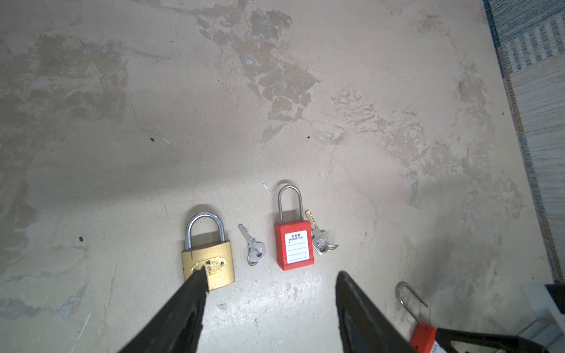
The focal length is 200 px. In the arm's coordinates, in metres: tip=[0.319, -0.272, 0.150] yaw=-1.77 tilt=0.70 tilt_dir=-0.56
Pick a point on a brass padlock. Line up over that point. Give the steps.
Brass padlock: pixel (212, 258)
Going straight down, the gripper lands at: (234, 242)
Gap right in the image ≈ -0.023 m
Gap up in the image ≈ -0.011 m
Image right, in the arm's axes = (cos(yaw), sin(yaw)) = (cos(-1.77), sin(-1.77)) = (-0.198, -0.980)
Image up, in the arm's axes = (-sin(yaw), cos(yaw)) = (0.980, -0.198)
Move = gap right × image right + gap up × image up = -0.023 × (-0.198, -0.980) + (-0.011) × (0.980, -0.198) = (-0.006, 0.025) m
Goal = tip + move = (0.319, -0.272) + (-0.006, 0.025) = (0.313, -0.247) m
Distance to move = √((-0.006)² + 0.025²) = 0.026 m
Already lined up (within 0.02 m)? 0.026 ≥ 0.02, so no
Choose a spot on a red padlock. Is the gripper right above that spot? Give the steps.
Red padlock: pixel (293, 233)
Going straight down, the gripper lands at: (234, 242)
Gap right in the image ≈ 0.063 m
Gap up in the image ≈ 0.009 m
Image right, in the arm's axes = (cos(yaw), sin(yaw)) = (cos(-1.77), sin(-1.77)) = (-0.198, -0.980)
Image up, in the arm's axes = (-sin(yaw), cos(yaw)) = (0.980, -0.198)
Move = gap right × image right + gap up × image up = 0.063 × (-0.198, -0.980) + 0.009 × (0.980, -0.198) = (-0.004, -0.064) m
Goal = tip + move = (0.319, -0.272) + (-0.004, -0.064) = (0.315, -0.336) m
Distance to move = √((-0.004)² + (-0.064)²) = 0.064 m
Lined up (within 0.02 m)? 0.064 ≥ 0.02, so no
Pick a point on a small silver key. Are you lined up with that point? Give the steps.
Small silver key: pixel (257, 249)
Going straight down, the gripper lands at: (234, 242)
Gap right in the image ≈ 0.027 m
Gap up in the image ≈ -0.008 m
Image right, in the arm's axes = (cos(yaw), sin(yaw)) = (cos(-1.77), sin(-1.77)) = (-0.198, -0.980)
Image up, in the arm's axes = (-sin(yaw), cos(yaw)) = (0.980, -0.198)
Move = gap right × image right + gap up × image up = 0.027 × (-0.198, -0.980) + (-0.008) × (0.980, -0.198) = (-0.013, -0.025) m
Goal = tip + move = (0.319, -0.272) + (-0.013, -0.025) = (0.306, -0.297) m
Distance to move = √((-0.013)² + (-0.025)²) = 0.028 m
Lined up (within 0.02 m)? 0.028 ≥ 0.02, so no
